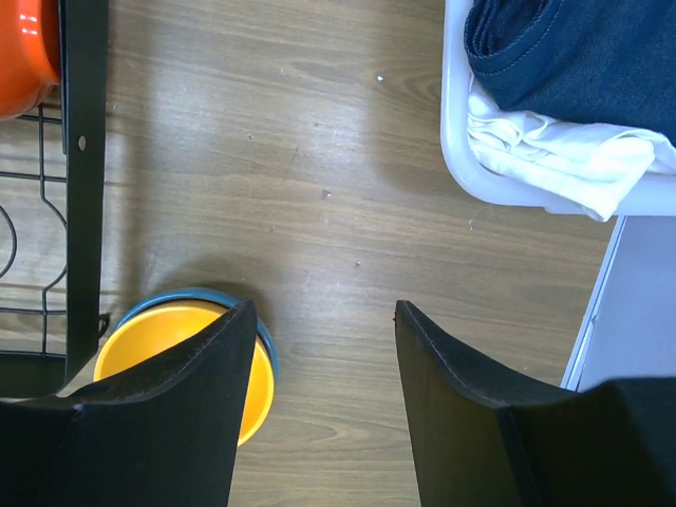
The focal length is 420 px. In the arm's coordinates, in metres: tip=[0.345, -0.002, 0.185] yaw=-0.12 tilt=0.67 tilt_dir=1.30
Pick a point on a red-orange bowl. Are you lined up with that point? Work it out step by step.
Red-orange bowl: at (29, 21)
Where the gripper would land if lowered vertically: (306, 235)
Error right in the picture ≈ -0.132 m
Error up in the picture ≈ 0.121 m
Picture right, in the arm's axes = (cos(yaw), sin(yaw)) = (cos(-0.12), sin(-0.12)) = (0.993, -0.120)
Picture up, in the arm's axes = (-sin(yaw), cos(yaw)) = (0.120, 0.993)
Move = error right × picture right + error up × picture up = -0.132 × (0.993, -0.120) + 0.121 × (0.120, 0.993) = (-0.117, 0.136) m
New position = tip + move = (0.345, -0.002) + (-0.117, 0.136) = (0.228, 0.134) m
Distance to move = √((-0.117)² + 0.136²) = 0.179 m
Lined up (within 0.02 m)? 0.179 ≥ 0.02, so no
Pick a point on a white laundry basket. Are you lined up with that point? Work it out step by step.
White laundry basket: at (651, 198)
Where the gripper would land if lowered vertically: (306, 235)
Error right in the picture ≈ 0.184 m
Error up in the picture ≈ 0.032 m
Picture right, in the arm's axes = (cos(yaw), sin(yaw)) = (cos(-0.12), sin(-0.12)) = (0.993, -0.120)
Picture up, in the arm's axes = (-sin(yaw), cos(yaw)) = (0.120, 0.993)
Move = error right × picture right + error up × picture up = 0.184 × (0.993, -0.120) + 0.032 × (0.120, 0.993) = (0.187, 0.010) m
New position = tip + move = (0.345, -0.002) + (0.187, 0.010) = (0.532, 0.008) m
Distance to move = √(0.187² + 0.010²) = 0.187 m
Lined up (within 0.02 m)? 0.187 ≥ 0.02, so no
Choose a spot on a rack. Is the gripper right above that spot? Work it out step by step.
Rack: at (34, 374)
Where the gripper would land if lowered vertically: (306, 235)
Error right in the picture ≈ -0.186 m
Error up in the picture ≈ -0.082 m
Picture right, in the arm's axes = (cos(yaw), sin(yaw)) = (cos(-0.12), sin(-0.12)) = (0.993, -0.120)
Picture up, in the arm's axes = (-sin(yaw), cos(yaw)) = (0.120, 0.993)
Move = error right × picture right + error up × picture up = -0.186 × (0.993, -0.120) + (-0.082) × (0.120, 0.993) = (-0.195, -0.059) m
New position = tip + move = (0.345, -0.002) + (-0.195, -0.059) = (0.150, -0.061) m
Distance to move = √((-0.195)² + (-0.059)²) = 0.204 m
Lined up (within 0.02 m)? 0.204 ≥ 0.02, so no
